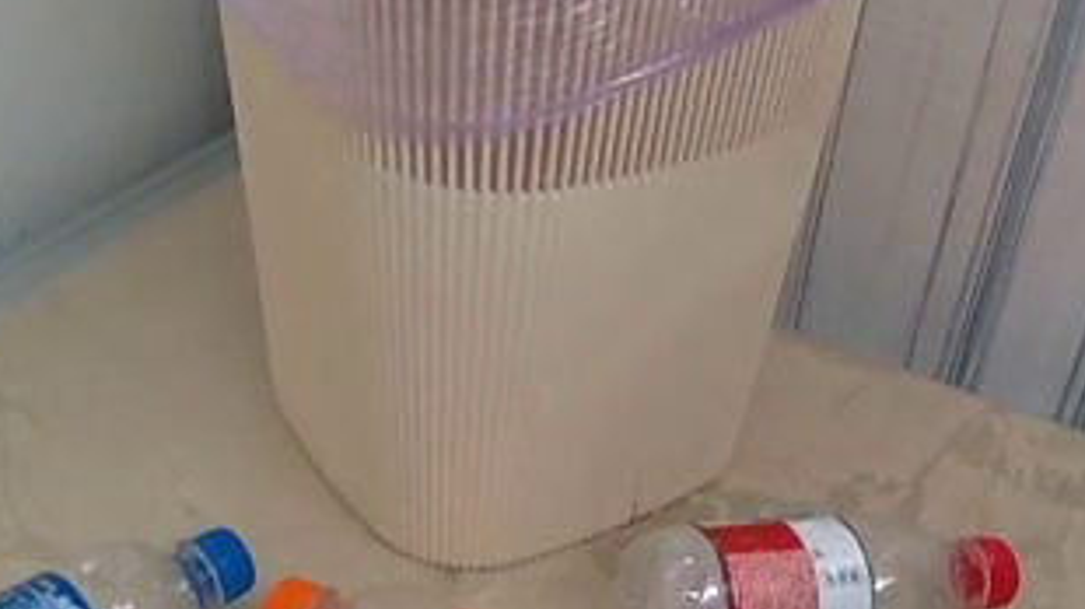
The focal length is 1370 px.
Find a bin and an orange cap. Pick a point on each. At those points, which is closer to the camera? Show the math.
Bin: at (533, 120), depth ≈ 45.6 cm
Orange cap: at (292, 600), depth ≈ 52.1 cm
Compare the depths: 45.6 < 52.1
Answer: bin
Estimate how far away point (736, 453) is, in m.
0.688
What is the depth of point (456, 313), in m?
0.513
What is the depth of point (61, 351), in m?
0.695
